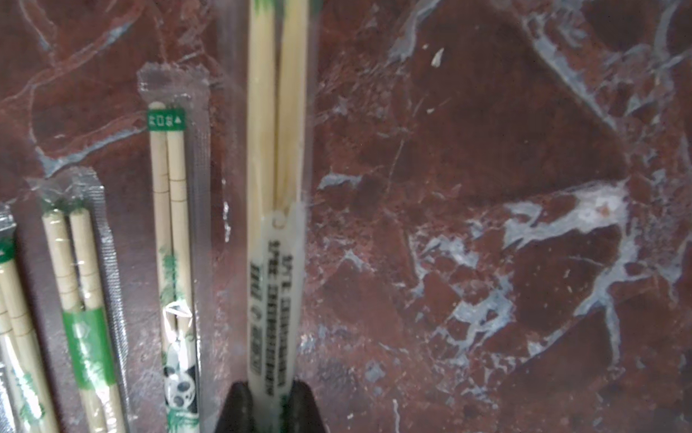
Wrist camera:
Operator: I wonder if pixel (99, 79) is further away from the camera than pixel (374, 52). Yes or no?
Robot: no
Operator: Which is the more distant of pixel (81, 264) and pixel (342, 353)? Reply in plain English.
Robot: Between pixel (342, 353) and pixel (81, 264), the one that lies farther from the camera is pixel (342, 353).
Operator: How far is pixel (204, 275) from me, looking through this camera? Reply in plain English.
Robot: The camera's distance to pixel (204, 275) comes out to 12.3cm.
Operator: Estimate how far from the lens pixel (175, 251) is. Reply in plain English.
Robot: The distance between the lens and pixel (175, 251) is 11.4cm.
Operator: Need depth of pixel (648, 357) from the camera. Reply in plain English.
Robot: Looking through the camera, pixel (648, 357) is about 19.9cm away.
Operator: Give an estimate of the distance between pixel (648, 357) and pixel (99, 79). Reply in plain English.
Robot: The Euclidean distance from pixel (648, 357) to pixel (99, 79) measures 24.2cm.
